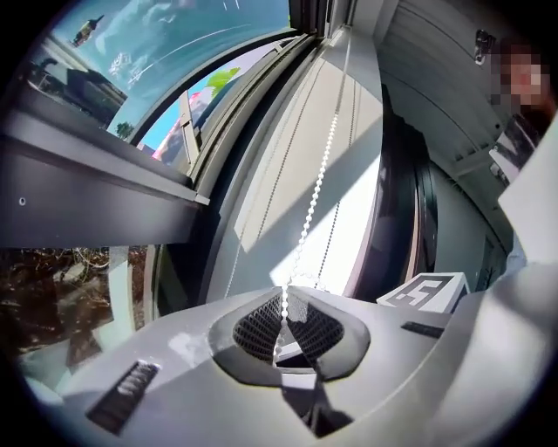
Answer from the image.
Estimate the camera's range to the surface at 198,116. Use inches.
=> 12.2 inches
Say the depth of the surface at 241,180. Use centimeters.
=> 23.1 centimeters
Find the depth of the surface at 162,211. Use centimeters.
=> 13.5 centimeters
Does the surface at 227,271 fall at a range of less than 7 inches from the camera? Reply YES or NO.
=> NO
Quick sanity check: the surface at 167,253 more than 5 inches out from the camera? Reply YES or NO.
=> YES
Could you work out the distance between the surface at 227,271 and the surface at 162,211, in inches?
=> 6.1 inches
